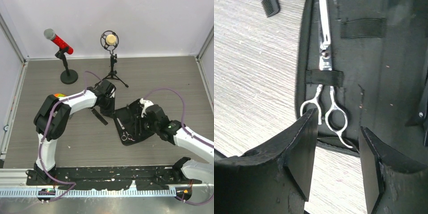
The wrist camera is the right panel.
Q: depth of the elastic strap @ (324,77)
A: 195 mm.
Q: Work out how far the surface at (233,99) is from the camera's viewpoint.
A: 282 mm.
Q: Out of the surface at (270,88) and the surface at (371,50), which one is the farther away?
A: The surface at (270,88).
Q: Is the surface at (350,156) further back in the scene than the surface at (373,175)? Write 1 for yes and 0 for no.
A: 1
